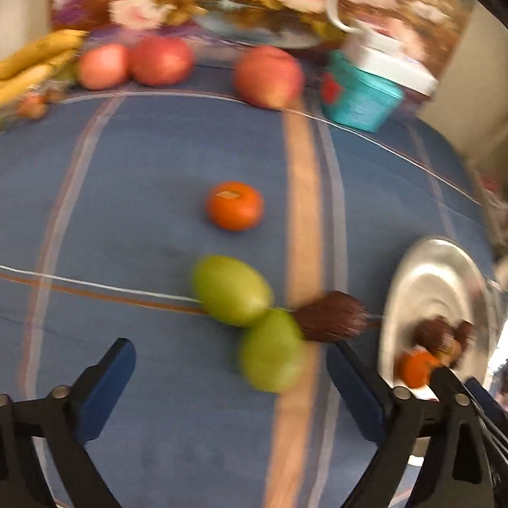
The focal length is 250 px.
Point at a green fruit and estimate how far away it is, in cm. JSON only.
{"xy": [232, 291], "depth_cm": 14.6}
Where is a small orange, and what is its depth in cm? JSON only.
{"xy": [234, 206], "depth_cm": 16.8}
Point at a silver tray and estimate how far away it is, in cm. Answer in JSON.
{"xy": [436, 280], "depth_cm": 20.6}
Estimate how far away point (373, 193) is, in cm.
21.7
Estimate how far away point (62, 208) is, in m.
0.177
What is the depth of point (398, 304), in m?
0.190
